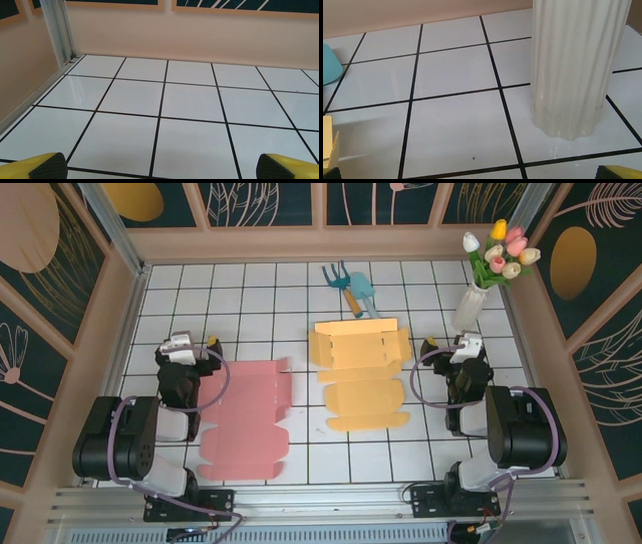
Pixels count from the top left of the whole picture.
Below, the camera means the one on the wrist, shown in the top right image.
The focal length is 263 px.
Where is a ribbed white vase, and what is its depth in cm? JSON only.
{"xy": [585, 29], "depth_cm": 15.9}
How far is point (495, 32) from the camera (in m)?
0.390
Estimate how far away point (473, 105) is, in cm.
27.2
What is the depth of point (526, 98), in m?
0.270
